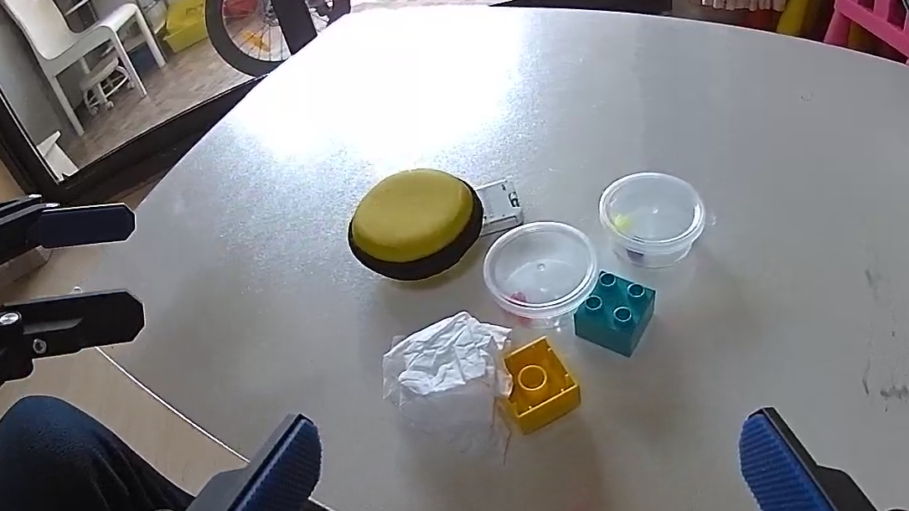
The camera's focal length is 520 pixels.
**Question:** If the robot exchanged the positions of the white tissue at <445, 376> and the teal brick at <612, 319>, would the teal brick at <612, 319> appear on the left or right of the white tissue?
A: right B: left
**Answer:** B

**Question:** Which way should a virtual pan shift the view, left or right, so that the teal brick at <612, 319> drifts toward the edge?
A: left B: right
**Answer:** A

